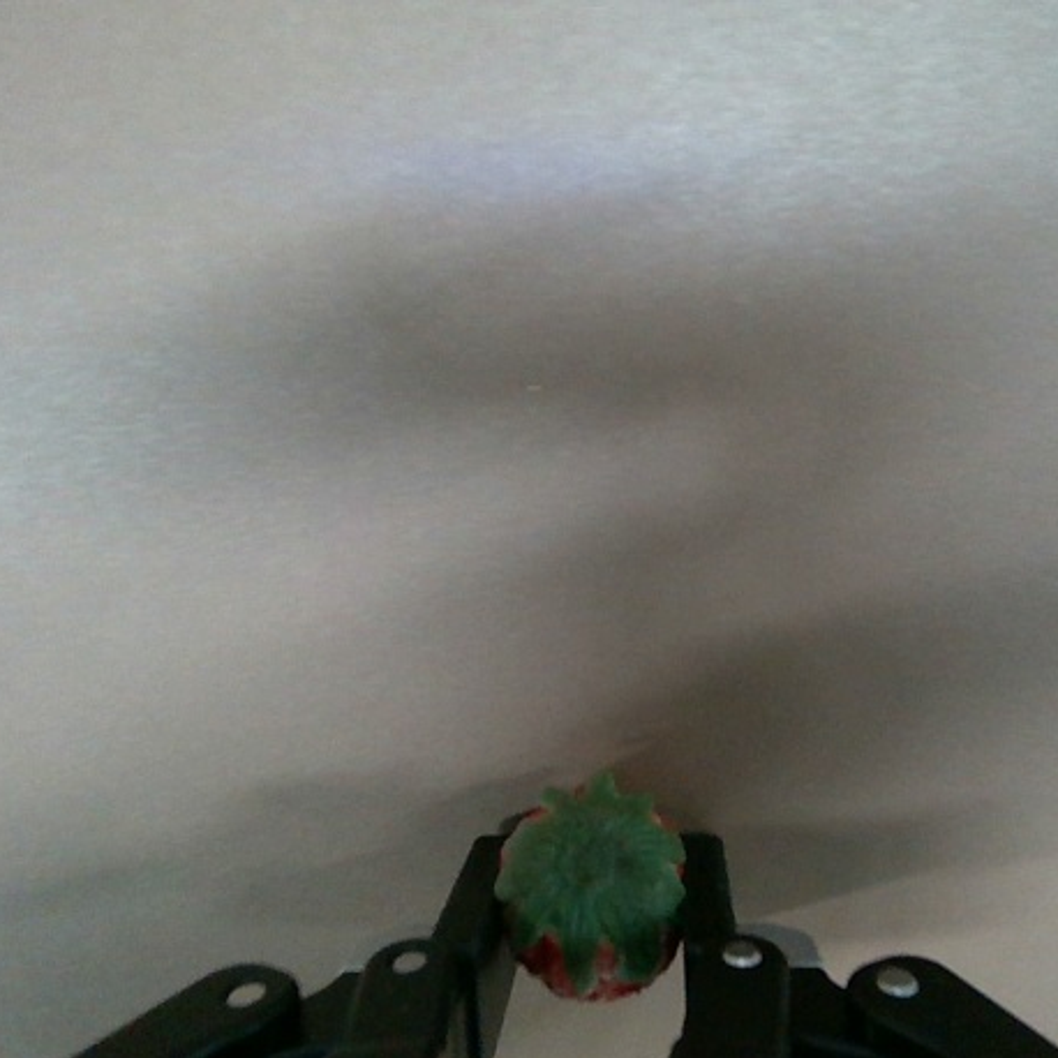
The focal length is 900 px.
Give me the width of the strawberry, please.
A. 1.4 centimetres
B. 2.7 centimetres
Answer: B
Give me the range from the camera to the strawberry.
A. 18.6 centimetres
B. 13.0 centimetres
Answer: B
